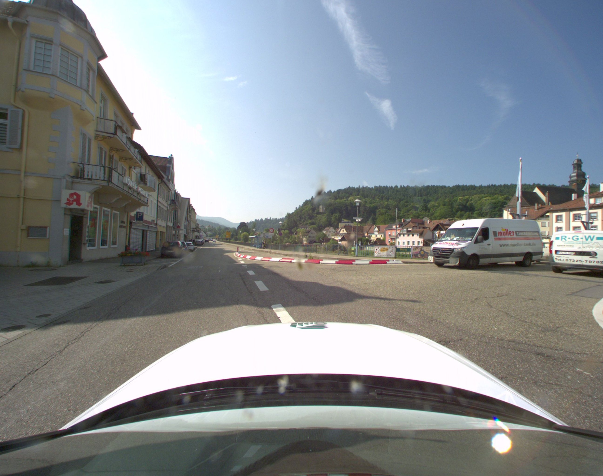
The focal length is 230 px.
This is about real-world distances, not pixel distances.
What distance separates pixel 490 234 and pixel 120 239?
2413 centimetres

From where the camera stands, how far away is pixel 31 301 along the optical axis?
5.43 metres

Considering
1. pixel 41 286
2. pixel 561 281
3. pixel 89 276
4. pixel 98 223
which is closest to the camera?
pixel 41 286

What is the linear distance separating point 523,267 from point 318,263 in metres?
10.7

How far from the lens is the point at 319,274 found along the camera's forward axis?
30.0 ft

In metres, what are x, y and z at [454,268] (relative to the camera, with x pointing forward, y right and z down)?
(11.04, 7.26, 1.52)

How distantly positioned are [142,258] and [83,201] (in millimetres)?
3461

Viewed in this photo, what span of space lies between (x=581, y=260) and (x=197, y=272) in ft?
51.7

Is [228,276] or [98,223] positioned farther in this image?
[98,223]

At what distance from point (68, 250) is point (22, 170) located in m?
3.74

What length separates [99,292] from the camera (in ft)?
21.0

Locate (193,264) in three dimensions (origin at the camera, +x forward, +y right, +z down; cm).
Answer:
(1367, -679, 168)

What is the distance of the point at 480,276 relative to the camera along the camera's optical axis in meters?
8.36

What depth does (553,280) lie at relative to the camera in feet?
25.4

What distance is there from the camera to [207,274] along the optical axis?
9527 millimetres

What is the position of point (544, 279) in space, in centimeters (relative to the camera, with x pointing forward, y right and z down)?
(781, 827, 147)

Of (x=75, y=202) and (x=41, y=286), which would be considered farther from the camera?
(x=75, y=202)

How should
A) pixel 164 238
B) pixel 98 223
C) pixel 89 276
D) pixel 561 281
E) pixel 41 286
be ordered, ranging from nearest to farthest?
pixel 41 286
pixel 561 281
pixel 89 276
pixel 98 223
pixel 164 238

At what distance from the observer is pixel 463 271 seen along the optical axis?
9.65 meters

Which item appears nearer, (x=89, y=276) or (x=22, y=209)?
(x=89, y=276)

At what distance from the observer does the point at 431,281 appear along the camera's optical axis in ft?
24.7

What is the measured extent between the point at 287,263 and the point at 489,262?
35.2 feet

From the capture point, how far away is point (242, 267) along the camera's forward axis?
1184 centimetres
